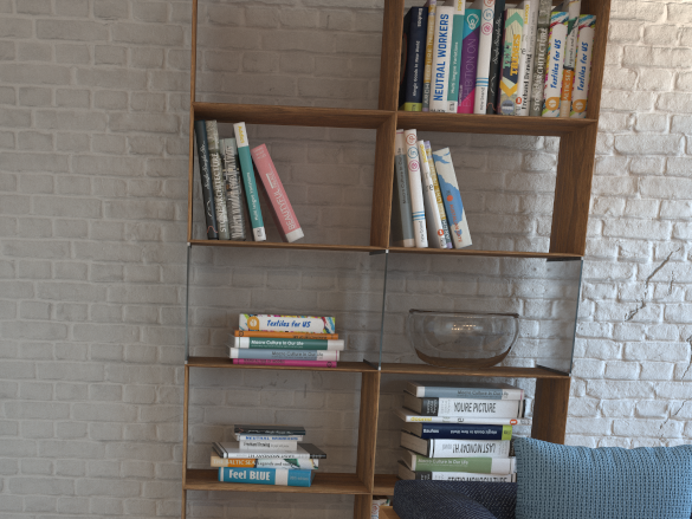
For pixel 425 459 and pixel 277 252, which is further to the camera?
pixel 277 252

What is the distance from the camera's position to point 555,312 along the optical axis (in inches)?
151

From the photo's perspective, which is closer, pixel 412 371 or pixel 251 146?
pixel 412 371

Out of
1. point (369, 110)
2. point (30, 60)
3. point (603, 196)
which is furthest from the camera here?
point (603, 196)

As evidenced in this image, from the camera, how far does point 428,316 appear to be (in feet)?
12.0

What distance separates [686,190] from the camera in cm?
411

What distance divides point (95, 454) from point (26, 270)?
2.37 feet

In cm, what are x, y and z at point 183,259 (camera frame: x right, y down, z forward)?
(-59, 0, 387)

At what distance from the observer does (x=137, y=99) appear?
12.7ft

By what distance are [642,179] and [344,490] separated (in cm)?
160

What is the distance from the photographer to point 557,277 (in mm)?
3845

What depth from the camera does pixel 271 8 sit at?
3.92 m

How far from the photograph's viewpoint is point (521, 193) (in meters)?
4.03

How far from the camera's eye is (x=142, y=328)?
12.6 ft

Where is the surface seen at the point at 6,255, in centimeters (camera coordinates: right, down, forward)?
(-124, -2, 379)

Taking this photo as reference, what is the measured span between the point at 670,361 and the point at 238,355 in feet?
5.57

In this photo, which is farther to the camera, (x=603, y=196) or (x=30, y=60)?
(x=603, y=196)

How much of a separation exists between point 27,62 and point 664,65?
2.26 meters

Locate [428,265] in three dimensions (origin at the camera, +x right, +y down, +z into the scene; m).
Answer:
(0.30, 0.03, 3.98)

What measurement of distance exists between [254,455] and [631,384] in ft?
4.97

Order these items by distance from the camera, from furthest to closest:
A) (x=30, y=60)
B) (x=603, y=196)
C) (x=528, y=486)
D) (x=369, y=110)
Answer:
1. (x=603, y=196)
2. (x=30, y=60)
3. (x=369, y=110)
4. (x=528, y=486)

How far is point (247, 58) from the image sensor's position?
391 cm

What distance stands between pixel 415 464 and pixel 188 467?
88 centimetres
